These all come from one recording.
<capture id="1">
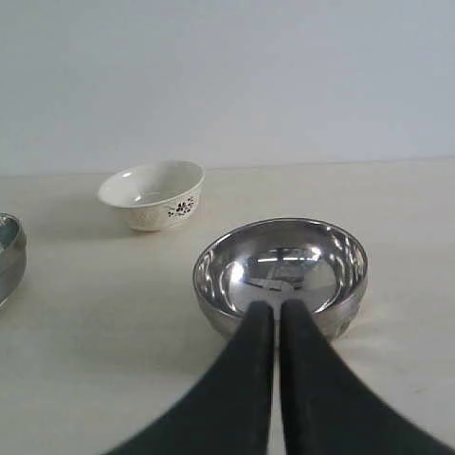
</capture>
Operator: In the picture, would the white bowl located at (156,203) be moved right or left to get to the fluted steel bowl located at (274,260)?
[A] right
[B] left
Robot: A
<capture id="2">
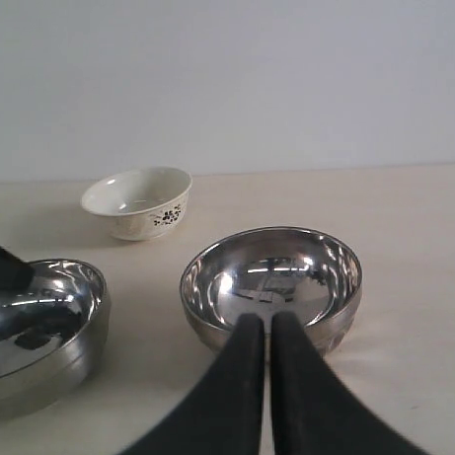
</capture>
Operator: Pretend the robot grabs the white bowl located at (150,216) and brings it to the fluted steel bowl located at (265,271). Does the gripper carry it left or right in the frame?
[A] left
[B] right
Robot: B
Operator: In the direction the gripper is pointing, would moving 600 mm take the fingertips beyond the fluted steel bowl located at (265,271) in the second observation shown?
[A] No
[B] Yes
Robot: B
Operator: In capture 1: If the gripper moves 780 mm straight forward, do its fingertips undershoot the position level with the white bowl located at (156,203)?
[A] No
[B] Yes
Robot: A
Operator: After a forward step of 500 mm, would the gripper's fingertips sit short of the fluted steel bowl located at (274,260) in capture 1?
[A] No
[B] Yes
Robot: A
